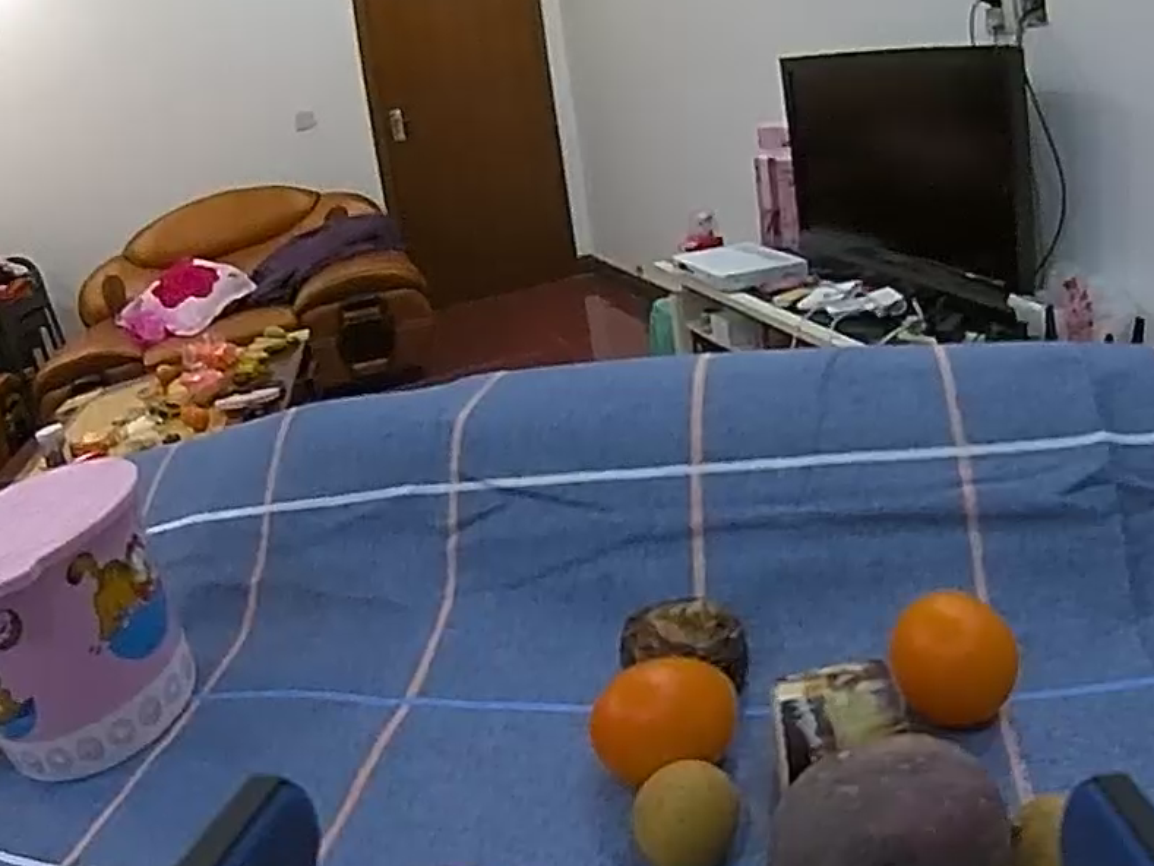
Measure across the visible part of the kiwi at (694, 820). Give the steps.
Real span ~ 2.4 cm
Endpoints: (634, 808), (736, 829)
Span in pixels = sqrt((736 - 634)**2 + (829 - 808)**2) = 104 px
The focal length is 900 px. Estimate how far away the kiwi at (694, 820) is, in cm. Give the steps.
Distance from the camera = focal length * real span / span in pixels = 900 * 2.4 / 104 = 20.8 cm
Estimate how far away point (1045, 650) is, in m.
0.258
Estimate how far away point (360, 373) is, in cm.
305.1
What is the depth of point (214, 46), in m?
3.216
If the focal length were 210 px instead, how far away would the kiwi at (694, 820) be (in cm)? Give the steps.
Distance from the camera = focal length * real span / span in pixels = 210 * 2.4 / 104 = 4.8 cm
